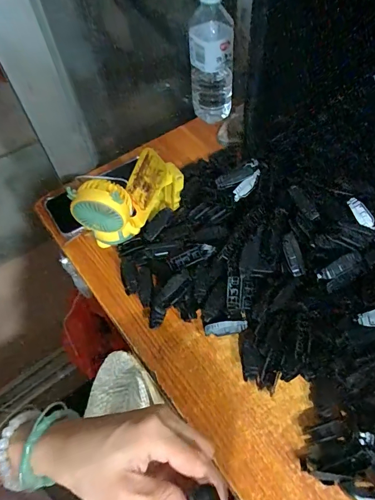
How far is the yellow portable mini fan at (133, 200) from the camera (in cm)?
45.1
